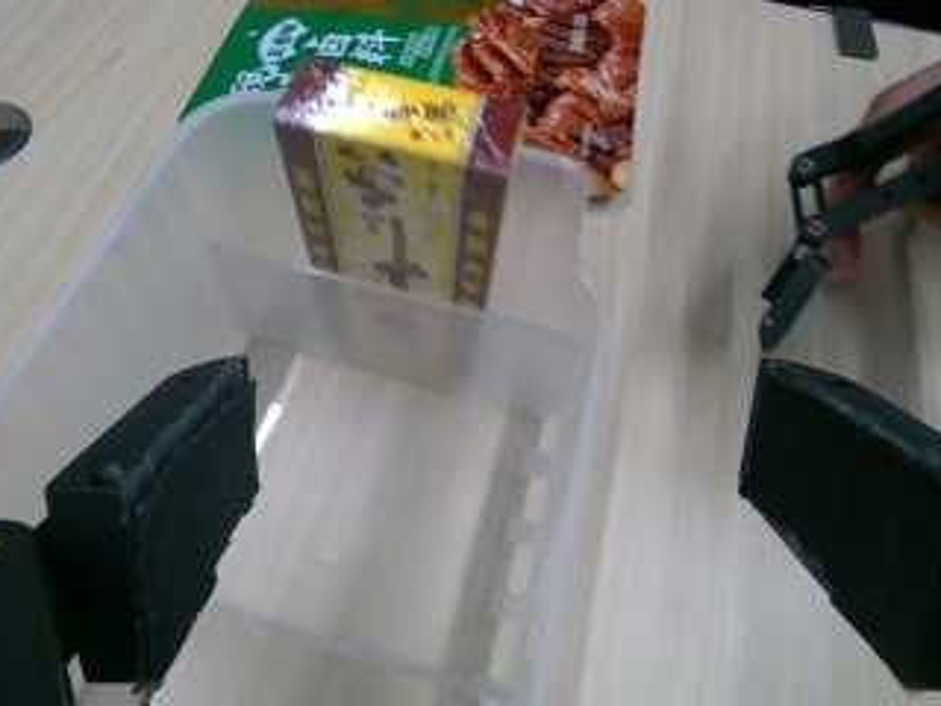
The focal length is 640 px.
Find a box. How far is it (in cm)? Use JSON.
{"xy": [398, 145], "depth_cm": 15.0}
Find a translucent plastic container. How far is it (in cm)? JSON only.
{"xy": [389, 598], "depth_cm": 21.8}
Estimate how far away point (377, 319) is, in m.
0.219
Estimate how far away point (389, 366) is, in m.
0.250
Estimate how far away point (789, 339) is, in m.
0.277
